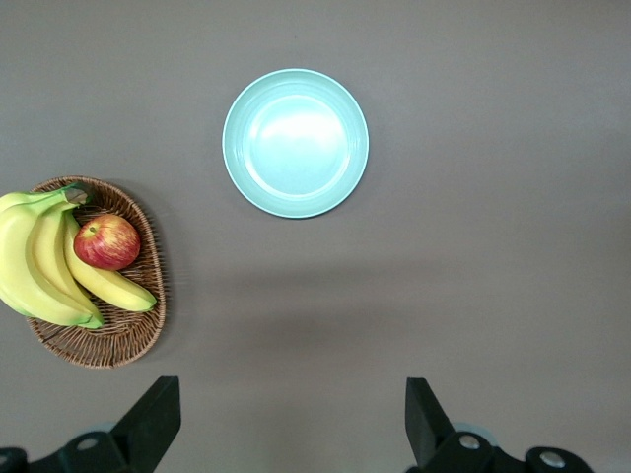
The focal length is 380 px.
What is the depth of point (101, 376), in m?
0.594
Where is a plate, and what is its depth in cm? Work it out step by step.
Position in the image: (294, 128)
Endpoints: (295, 69), (295, 218)
Apparent size = 218 - 69 = 149 px
Real size ≈ 19.9 cm
Depth = focal length × real size / apparent size = 380 × 19.9 / 149 = 50.8 cm
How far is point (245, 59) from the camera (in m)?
0.523
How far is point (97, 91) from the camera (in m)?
0.529
